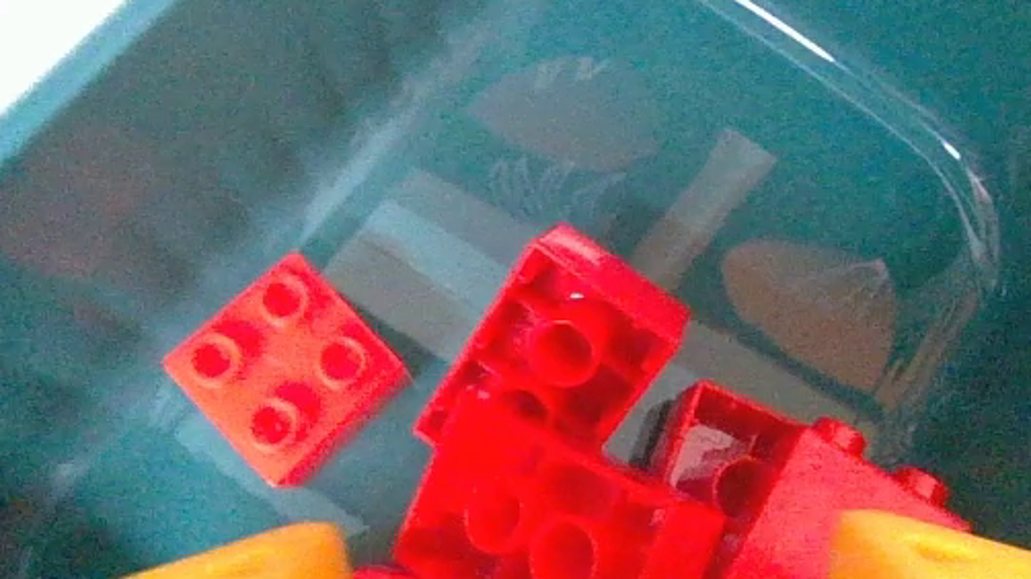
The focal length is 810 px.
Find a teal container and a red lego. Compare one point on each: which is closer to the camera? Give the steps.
Teal container: at (765, 23), depth ≈ 19.6 cm
Red lego: at (286, 368), depth ≈ 14.8 cm
Comparison: 14.8 < 19.6
Answer: red lego
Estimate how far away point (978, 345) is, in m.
0.177
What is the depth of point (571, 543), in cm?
13.2
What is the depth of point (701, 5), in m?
0.198
